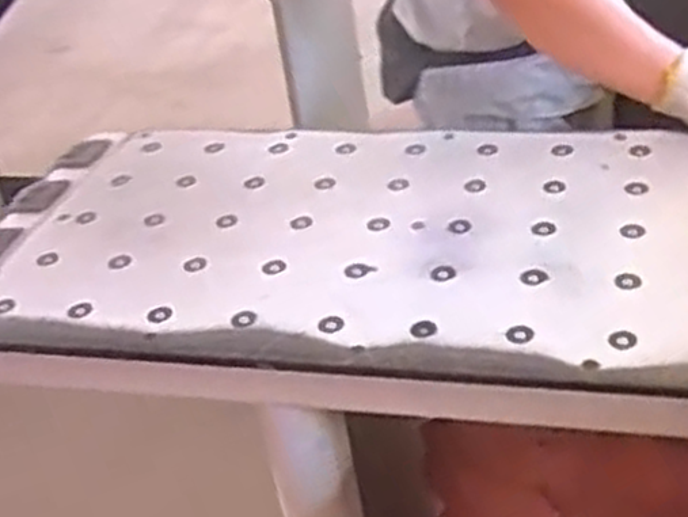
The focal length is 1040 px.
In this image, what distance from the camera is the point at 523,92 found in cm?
130.6

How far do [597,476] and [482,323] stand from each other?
253 millimetres

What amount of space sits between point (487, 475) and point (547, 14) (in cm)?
47.3

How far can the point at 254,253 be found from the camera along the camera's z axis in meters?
0.97

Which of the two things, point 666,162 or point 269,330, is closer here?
point 269,330

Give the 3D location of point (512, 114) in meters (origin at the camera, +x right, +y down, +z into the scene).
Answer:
(0.215, -0.184, 1.310)

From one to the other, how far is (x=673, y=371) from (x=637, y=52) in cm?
38.7

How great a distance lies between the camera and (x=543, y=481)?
1.01m

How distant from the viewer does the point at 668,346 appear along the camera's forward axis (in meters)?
0.78

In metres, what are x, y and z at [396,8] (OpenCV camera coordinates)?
(0.073, -0.343, 1.406)

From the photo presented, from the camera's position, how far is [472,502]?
3.471ft

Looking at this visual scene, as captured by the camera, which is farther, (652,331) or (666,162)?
(666,162)

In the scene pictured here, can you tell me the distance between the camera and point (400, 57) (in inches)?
55.76

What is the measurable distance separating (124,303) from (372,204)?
25.0 cm

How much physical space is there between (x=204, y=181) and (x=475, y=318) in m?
0.40

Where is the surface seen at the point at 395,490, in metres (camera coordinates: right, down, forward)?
(0.056, 0.246, 1.136)

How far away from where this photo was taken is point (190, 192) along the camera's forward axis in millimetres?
1094

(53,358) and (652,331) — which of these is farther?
(53,358)

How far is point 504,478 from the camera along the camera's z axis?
1.03m

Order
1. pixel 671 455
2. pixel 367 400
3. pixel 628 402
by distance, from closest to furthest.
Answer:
pixel 628 402 → pixel 367 400 → pixel 671 455

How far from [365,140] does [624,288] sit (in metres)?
0.40

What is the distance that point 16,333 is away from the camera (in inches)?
36.13

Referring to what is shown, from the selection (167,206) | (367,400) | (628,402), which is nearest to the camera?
(628,402)
